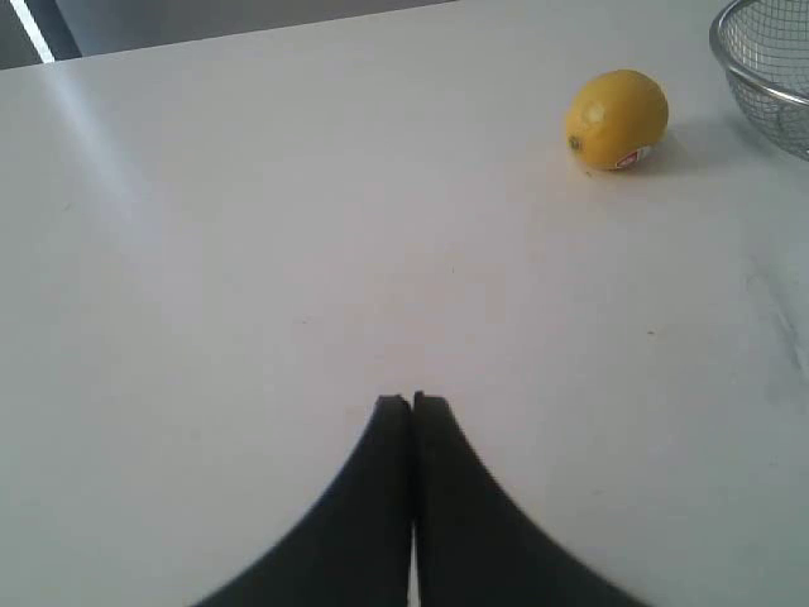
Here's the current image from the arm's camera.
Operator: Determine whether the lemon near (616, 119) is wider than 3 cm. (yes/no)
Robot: Yes.
